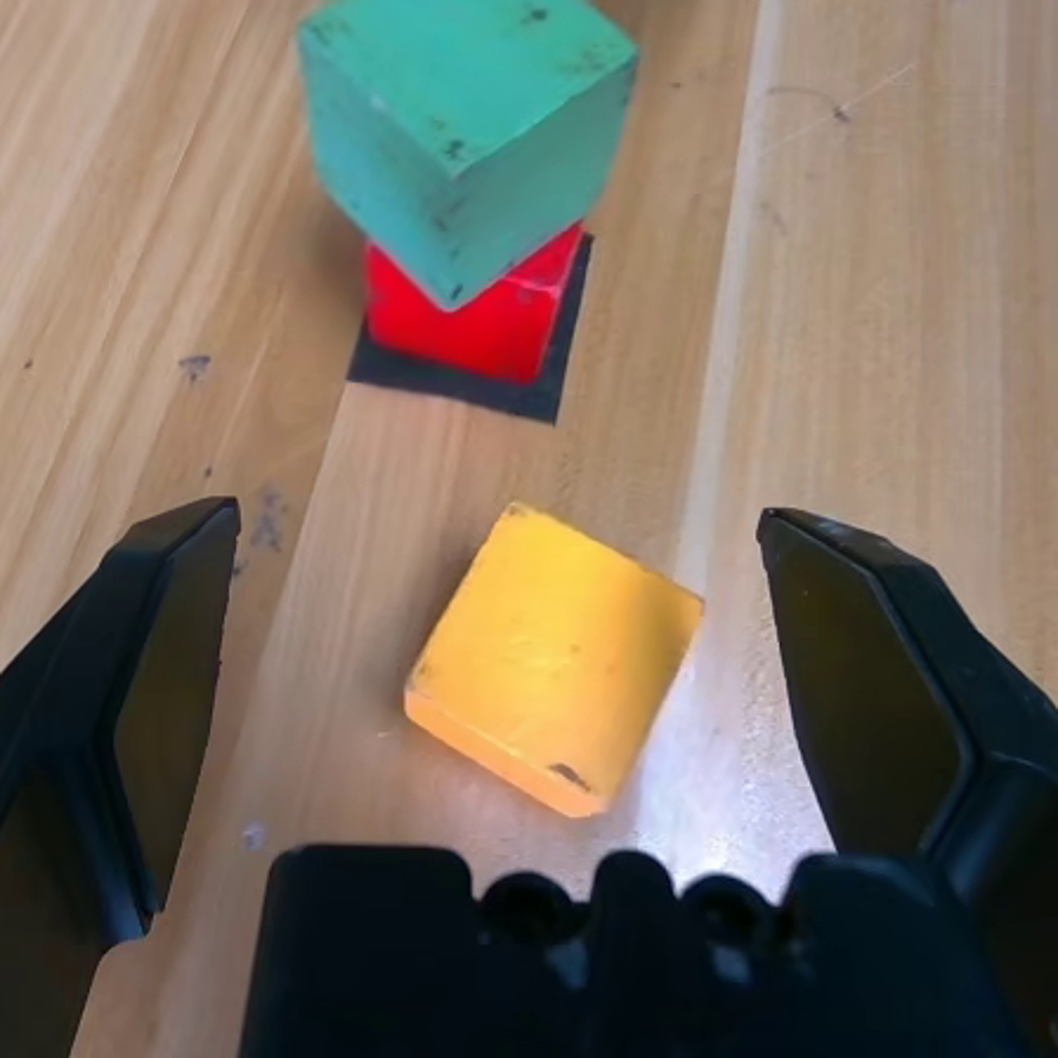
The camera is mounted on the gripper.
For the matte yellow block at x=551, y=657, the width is 3.8 cm.
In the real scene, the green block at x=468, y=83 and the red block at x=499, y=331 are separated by 6.2 cm, point to point.
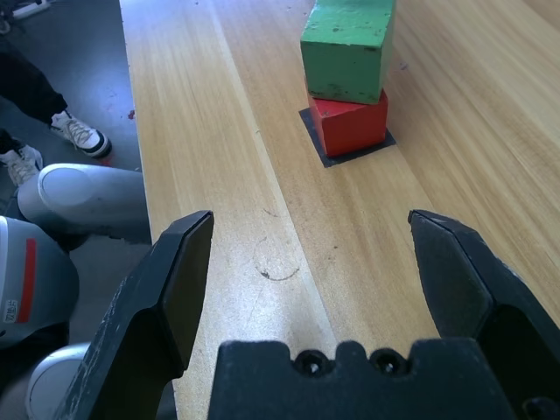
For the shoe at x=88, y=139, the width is 9.1 cm.
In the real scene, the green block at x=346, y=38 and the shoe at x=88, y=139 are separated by 144.5 cm, point to point.
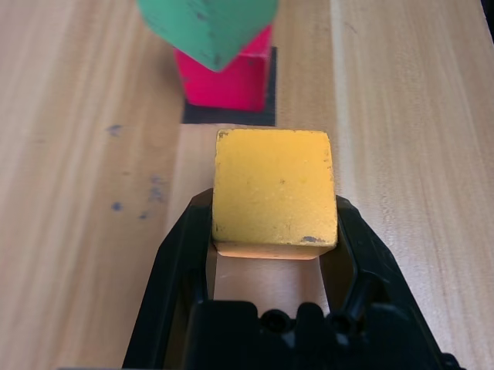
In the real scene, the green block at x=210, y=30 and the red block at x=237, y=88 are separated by 4.4 cm, point to point.
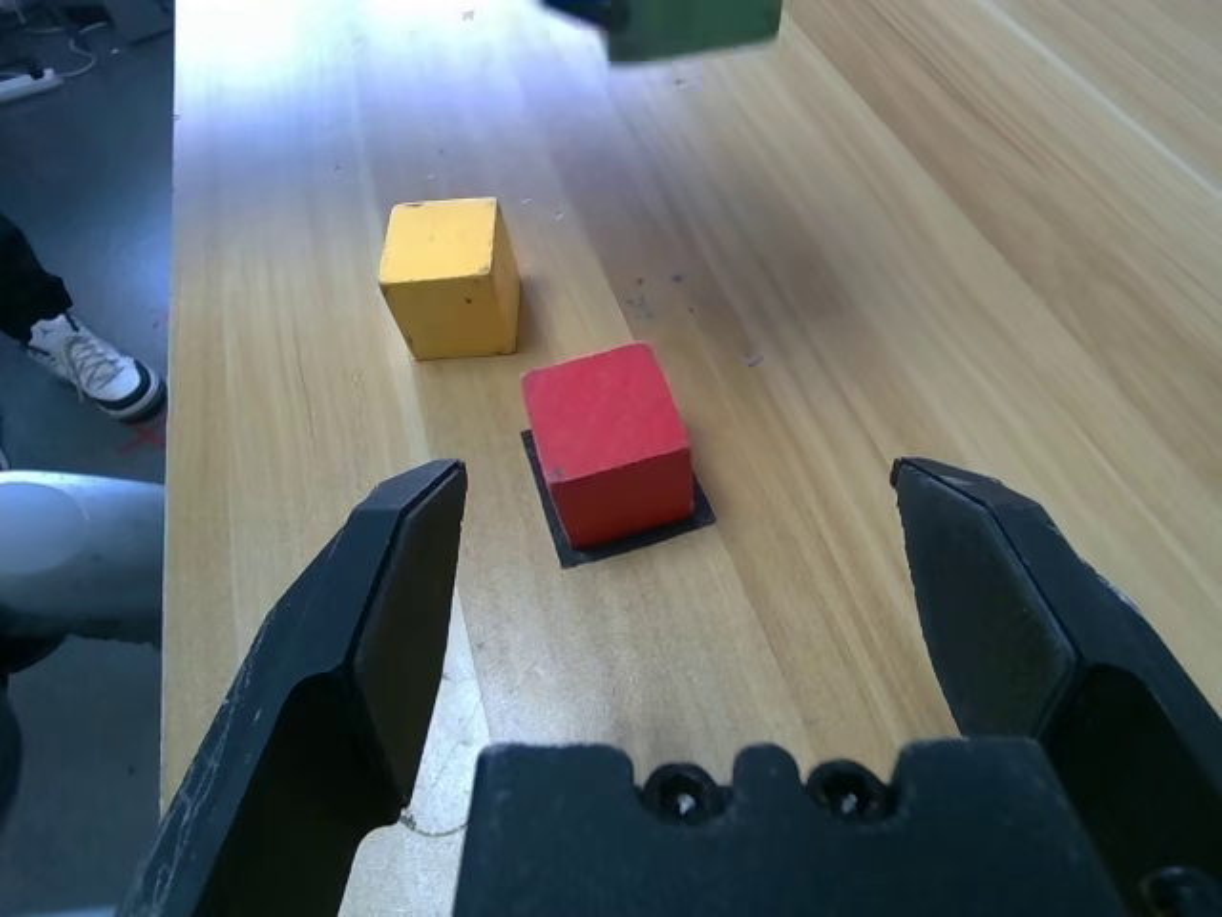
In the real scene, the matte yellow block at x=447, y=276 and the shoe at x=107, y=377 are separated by 136.1 cm, point to point.
